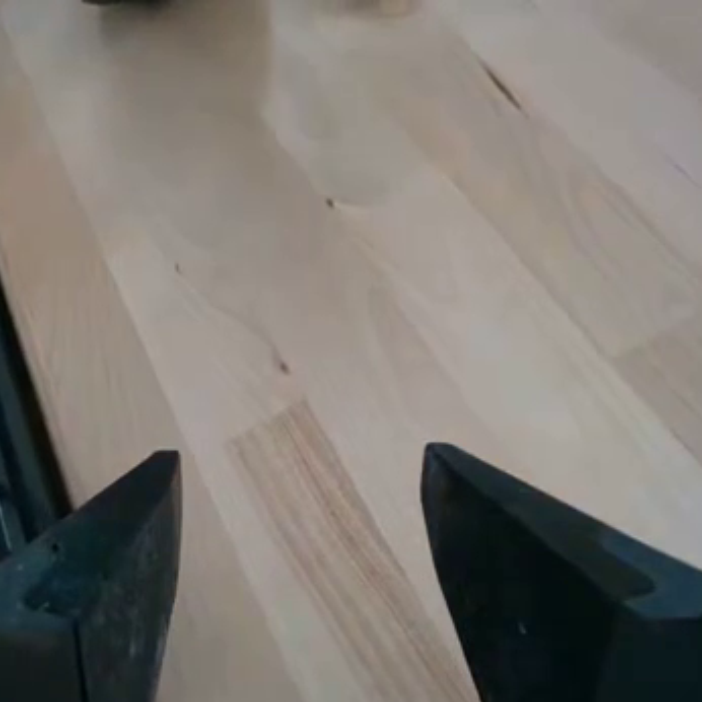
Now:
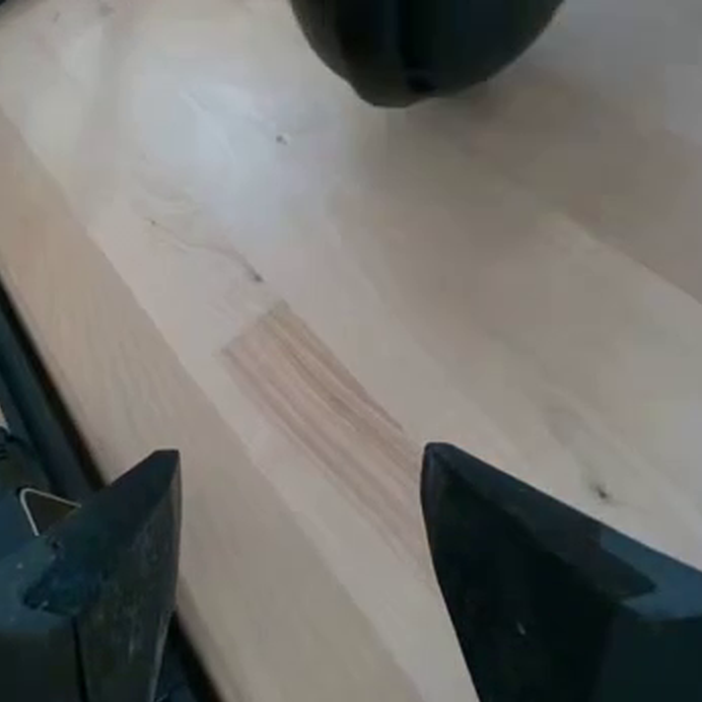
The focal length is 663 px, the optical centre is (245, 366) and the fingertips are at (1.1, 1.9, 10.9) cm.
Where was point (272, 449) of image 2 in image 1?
[269, 568]
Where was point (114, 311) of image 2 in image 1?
[122, 363]
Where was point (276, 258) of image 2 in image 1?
[307, 350]
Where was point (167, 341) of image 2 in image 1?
[175, 415]
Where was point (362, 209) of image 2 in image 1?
[406, 314]
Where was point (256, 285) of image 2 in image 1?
[280, 375]
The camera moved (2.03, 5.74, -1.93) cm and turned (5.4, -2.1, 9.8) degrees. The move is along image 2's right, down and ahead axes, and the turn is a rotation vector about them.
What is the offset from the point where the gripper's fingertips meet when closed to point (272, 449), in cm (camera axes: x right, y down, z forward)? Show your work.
In image 1: (269, 568)
Lens distortion: small
Without the rotation = (269, 568) rotated by (-5.4, 2.1, -9.8) degrees = (335, 629)
Disparity in y = 629 - 449 = 180 px
Pixels from centre = 629 - 366 = 263 px
Depth = (focal length × move down - pixels from centre × move ahead) / disparity = (663 × 5.74 - 263 × (-1.93)) / 180 = (3805.62 - (-507.59)) / 180 = 4313.21 / 180 = 24.0 cm
Right of the camera = (x - centre x) × depth / focal length = (272 - 245) × 24.0 / 663 = 1.0 cm
Down from the camera = (y - centre y) × depth / focal length = (449 - 366) × 24.0 / 663 = 3.0 cm
Offset = (right, down, depth) - fingertips = (1.0, 3.0, 24.0) - (1.1, 1.9, 10.9) = (-0.1, 1.1, 13.1) cm
Between the fingers? no
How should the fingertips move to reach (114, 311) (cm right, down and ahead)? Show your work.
In image 1: (122, 363)
Lens distortion: small
Without the rotation = (122, 363) rotated by (-5.4, 2.1, -9.8) degrees = (153, 444)
Disparity in y = 444 - 311 = 133 px
Pixels from centre = 444 - 366 = 78 px
Depth = (focal length × move down - pixels from centre × move ahead) / disparity = (663 × 5.74 - 78 × (-1.93)) / 133 = (3805.62 - (-150.54)) / 133 = 3956.16 / 133 = 29.7 cm
Right of the camera = (x - centre x) × depth / focal length = (114 - 245) × 29.7 / 663 = -5.9 cm
Down from the camera = (y - centre y) × depth / focal length = (311 - 366) × 29.7 / 663 = -2.5 cm
Offset = (right, down, depth) - fingertips = (-5.9, -2.5, 29.7) - (1.1, 1.9, 10.9) = (-7.0, -4.4, 18.8) cm
Between the fingers? no
